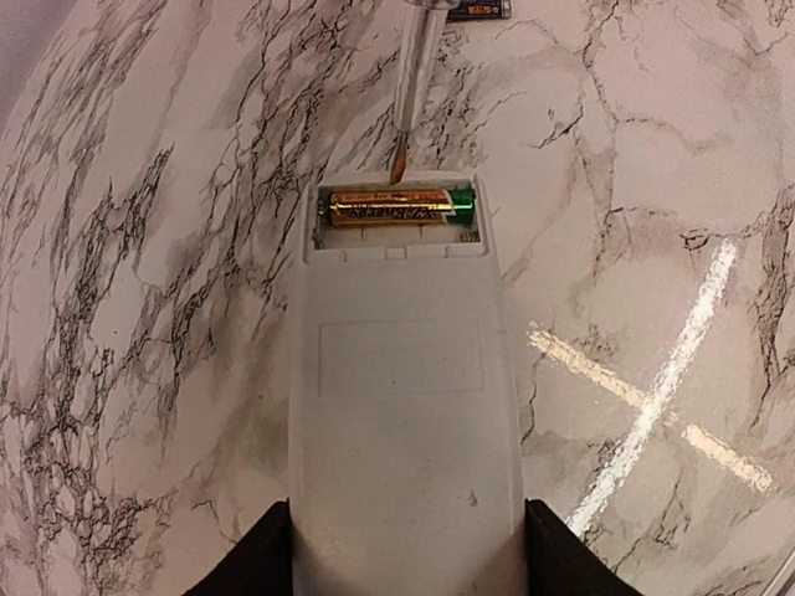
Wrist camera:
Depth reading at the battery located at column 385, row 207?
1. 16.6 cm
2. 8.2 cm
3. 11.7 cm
3.
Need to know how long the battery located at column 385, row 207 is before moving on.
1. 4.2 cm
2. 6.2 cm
1.
